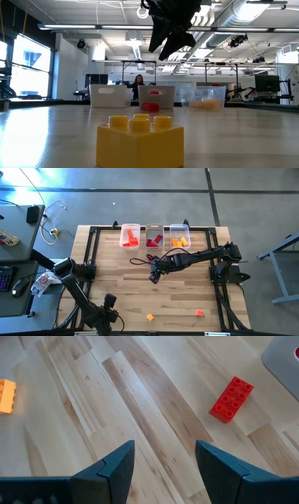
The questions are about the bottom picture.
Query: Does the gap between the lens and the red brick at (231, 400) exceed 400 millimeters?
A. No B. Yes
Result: A
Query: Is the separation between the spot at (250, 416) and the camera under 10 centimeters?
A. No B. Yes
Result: A
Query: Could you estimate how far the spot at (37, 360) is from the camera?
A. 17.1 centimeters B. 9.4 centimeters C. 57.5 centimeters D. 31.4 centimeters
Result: D
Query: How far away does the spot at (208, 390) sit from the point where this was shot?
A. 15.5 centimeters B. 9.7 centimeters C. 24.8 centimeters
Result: C
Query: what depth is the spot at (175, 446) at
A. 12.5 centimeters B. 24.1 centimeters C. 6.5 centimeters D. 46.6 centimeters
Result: B
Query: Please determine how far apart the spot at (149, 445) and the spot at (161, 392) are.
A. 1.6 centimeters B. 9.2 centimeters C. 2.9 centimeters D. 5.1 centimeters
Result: B
